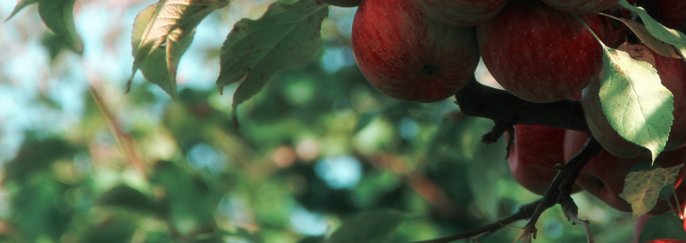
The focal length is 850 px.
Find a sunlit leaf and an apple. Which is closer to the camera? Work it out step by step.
Sunlit leaf: pixel (635, 100), depth ≈ 43.0 cm
Apple: pixel (537, 156), depth ≈ 60.4 cm
Compare the depths: 43.0 < 60.4
Closer: sunlit leaf
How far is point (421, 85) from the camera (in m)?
0.51
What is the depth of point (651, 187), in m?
0.48
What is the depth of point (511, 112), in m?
0.54
